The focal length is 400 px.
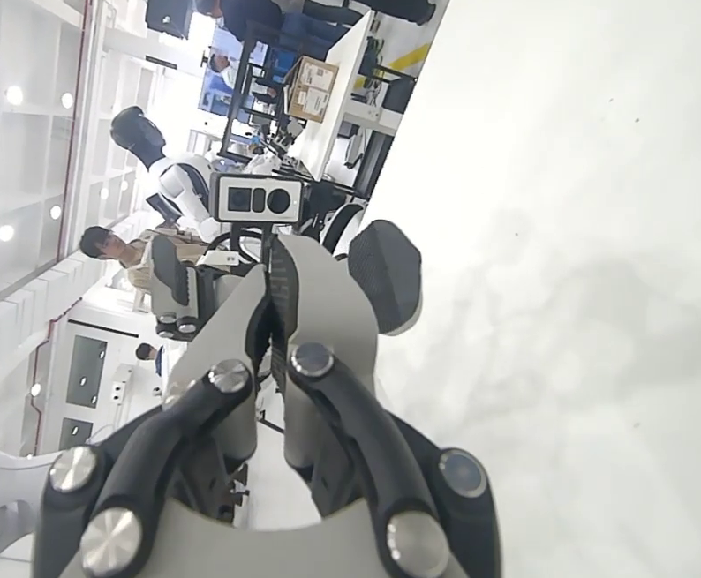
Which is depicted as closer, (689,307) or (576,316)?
(689,307)

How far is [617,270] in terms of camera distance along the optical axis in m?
0.229

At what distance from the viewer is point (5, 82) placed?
318.6 centimetres

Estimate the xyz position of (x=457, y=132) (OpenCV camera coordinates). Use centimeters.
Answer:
(11.0, -16.7, 42.0)

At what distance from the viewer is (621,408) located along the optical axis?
213 millimetres

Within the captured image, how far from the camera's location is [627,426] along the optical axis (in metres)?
0.208

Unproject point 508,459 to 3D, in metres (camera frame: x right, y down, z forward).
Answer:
(0.096, 0.105, 0.267)

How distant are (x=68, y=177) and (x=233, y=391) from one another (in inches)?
224.17

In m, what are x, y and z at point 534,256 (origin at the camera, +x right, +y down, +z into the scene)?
(0.123, -0.024, 0.286)

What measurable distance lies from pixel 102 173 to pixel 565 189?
5.963 meters

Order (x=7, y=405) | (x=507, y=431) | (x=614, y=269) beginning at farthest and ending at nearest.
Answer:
(x=7, y=405)
(x=507, y=431)
(x=614, y=269)

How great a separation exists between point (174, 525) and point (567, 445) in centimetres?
22.9

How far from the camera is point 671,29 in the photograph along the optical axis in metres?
0.223

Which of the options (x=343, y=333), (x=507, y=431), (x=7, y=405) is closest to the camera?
(x=343, y=333)

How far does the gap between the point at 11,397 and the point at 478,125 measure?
608.5 cm

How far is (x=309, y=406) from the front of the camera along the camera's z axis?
0.286 ft

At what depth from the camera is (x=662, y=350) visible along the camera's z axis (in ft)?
0.659

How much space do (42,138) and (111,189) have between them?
4.208 ft

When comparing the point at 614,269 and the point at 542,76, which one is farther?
the point at 542,76

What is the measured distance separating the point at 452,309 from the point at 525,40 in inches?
9.43

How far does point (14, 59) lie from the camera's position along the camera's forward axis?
321.3cm

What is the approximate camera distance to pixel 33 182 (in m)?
3.885
